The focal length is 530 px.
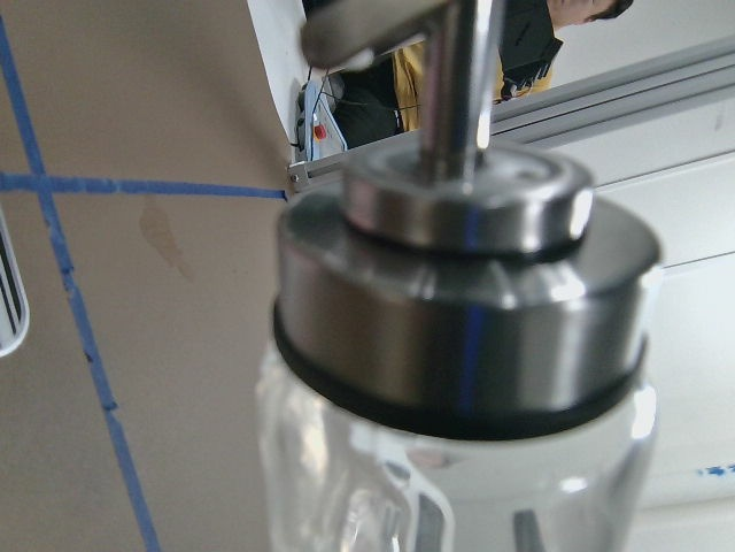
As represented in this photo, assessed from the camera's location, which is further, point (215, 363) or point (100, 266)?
point (215, 363)

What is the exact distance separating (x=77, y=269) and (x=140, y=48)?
20.4cm

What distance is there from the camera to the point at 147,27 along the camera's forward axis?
0.43 meters

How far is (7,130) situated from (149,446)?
0.630ft

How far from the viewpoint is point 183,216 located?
1.358 ft

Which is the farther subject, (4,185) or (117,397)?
(117,397)

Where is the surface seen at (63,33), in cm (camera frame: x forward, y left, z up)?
(32.9, 19.0, 15.0)

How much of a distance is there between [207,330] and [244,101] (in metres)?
0.29

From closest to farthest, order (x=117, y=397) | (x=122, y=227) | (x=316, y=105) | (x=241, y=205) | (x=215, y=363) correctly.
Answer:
(x=117, y=397) < (x=122, y=227) < (x=215, y=363) < (x=241, y=205) < (x=316, y=105)

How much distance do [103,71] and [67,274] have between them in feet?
0.51

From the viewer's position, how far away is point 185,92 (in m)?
0.46

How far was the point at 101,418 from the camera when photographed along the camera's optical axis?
0.953ft

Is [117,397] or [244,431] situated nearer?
[117,397]

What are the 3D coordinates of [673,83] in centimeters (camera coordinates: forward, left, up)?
(54.8, -31.5, 19.7)

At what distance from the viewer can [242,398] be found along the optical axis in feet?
1.43

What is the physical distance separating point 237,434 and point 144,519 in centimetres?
11.8

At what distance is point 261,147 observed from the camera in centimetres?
59.3

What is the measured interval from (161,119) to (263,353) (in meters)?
0.22

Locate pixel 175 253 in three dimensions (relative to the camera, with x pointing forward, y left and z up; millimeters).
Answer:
(393, 143, 15)

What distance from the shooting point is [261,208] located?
1.827ft

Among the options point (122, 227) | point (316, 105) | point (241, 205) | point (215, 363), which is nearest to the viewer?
point (122, 227)

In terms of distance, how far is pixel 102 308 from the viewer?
310 mm

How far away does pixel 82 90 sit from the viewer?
0.34 meters
